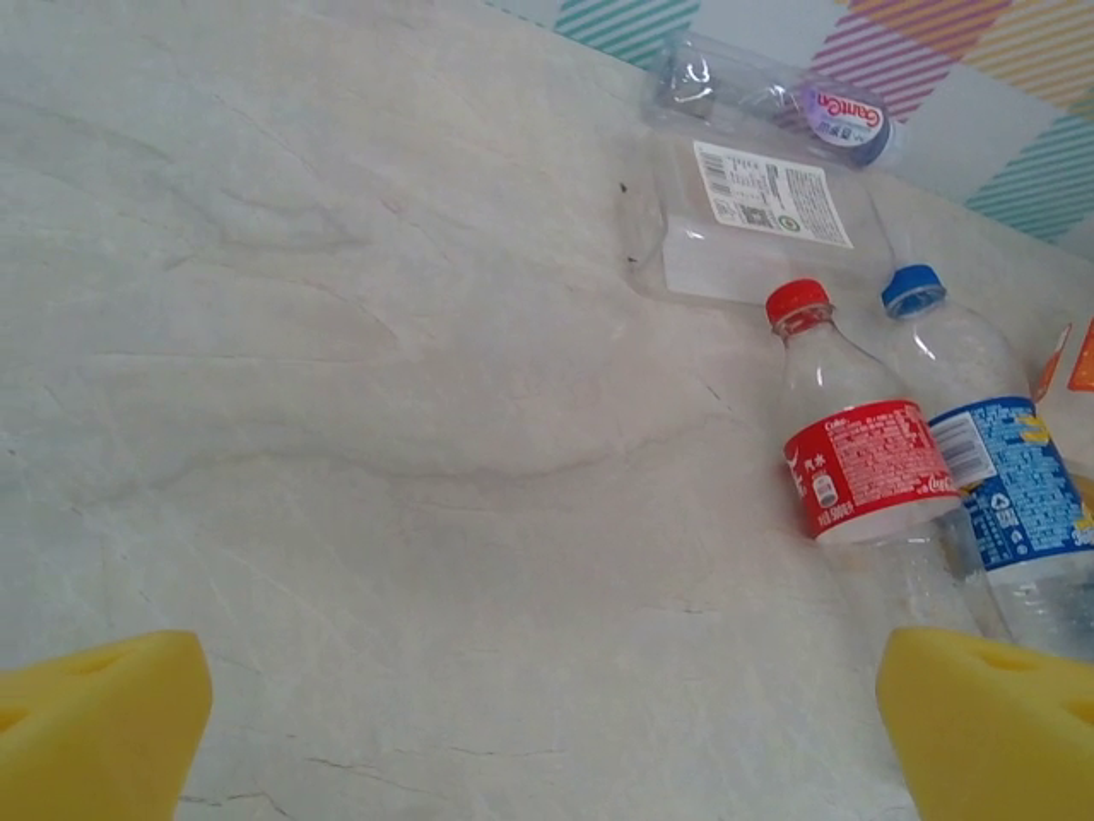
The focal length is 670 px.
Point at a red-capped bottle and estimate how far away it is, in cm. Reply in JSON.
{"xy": [886, 517], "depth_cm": 27.9}
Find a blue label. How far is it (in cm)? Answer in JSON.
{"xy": [1023, 503], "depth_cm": 29.7}
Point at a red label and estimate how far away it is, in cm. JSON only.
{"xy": [864, 460], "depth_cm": 27.9}
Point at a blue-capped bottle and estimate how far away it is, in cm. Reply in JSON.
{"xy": [963, 372], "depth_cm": 33.7}
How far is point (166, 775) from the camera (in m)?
0.08
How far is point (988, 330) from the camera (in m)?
0.34
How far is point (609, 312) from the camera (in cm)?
34.9
